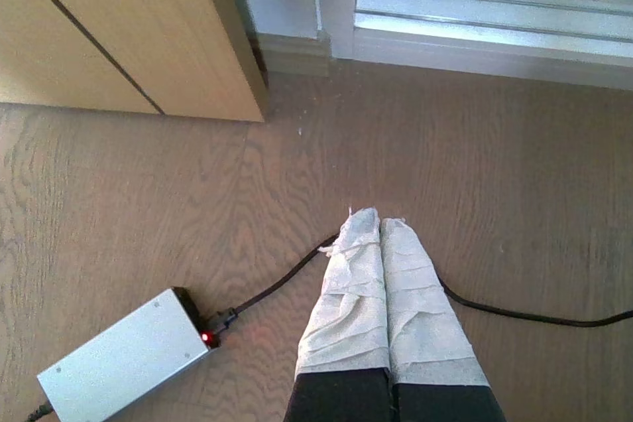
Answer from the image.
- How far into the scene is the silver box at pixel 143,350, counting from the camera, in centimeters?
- approx. 58.3 cm
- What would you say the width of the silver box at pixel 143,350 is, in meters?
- approx. 0.102 m
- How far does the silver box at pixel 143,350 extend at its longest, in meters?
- approx. 0.218 m
